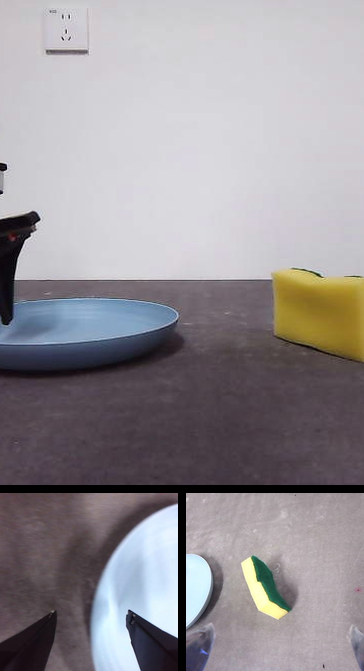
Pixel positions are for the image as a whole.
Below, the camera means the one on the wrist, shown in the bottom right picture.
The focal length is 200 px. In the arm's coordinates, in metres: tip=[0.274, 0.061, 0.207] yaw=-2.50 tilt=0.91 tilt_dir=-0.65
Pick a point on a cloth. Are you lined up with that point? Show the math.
Cloth: at (265, 588)
Where the gripper would land if lowered vertically: (325, 669)
Gap right in the image ~ -0.073 m
Gap up in the image ~ 0.114 m
Image right, in the arm's axes = (cos(yaw), sin(yaw)) = (cos(-2.50), sin(-2.50)) = (-0.801, -0.598)
Image up, in the arm's axes = (-sin(yaw), cos(yaw)) = (0.598, -0.801)
Move = gap right * image right + gap up * image up = -0.073 * (-0.801, -0.598) + 0.114 * (0.598, -0.801) = (0.127, -0.048) m
Goal = tip + move = (0.274, 0.061) + (0.127, -0.048) = (0.401, 0.013) m
Distance to move = sqrt(0.127**2 + (-0.048)**2) = 0.136 m
Lined up (within 0.02 m)? 0.136 >= 0.02, so no
